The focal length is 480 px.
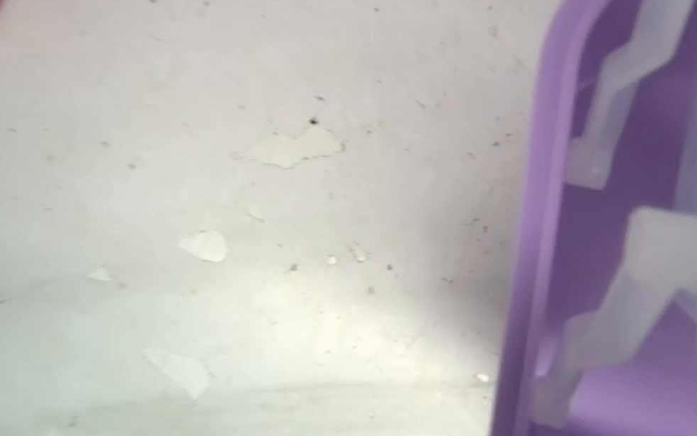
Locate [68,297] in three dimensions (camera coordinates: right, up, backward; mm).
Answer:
(-105, -28, -206)

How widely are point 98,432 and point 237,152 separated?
12.0 cm

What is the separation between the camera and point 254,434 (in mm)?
187

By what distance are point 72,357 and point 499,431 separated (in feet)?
0.617

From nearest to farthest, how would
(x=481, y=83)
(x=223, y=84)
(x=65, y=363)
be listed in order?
(x=481, y=83) < (x=223, y=84) < (x=65, y=363)

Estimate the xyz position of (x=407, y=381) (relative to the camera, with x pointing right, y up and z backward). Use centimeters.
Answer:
(2.2, -5.3, -16.6)

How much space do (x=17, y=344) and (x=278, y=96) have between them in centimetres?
14.4

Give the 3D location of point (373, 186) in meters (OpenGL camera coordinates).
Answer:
(0.010, 0.010, -0.163)

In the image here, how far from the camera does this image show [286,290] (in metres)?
0.177

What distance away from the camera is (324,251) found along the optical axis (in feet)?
0.562

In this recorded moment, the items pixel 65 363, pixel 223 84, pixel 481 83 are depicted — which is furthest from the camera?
pixel 65 363

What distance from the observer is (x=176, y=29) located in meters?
0.181

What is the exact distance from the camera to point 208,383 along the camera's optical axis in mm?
191

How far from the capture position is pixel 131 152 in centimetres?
19.1

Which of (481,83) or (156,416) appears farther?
(156,416)

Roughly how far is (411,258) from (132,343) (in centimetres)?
11.3

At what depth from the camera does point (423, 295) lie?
0.162m

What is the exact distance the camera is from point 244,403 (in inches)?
7.35

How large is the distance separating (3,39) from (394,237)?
0.164 metres

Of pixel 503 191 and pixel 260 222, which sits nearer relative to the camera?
pixel 503 191

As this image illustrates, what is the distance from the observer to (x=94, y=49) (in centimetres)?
19.1

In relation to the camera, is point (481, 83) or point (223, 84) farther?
point (223, 84)

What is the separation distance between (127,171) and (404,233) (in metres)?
0.106
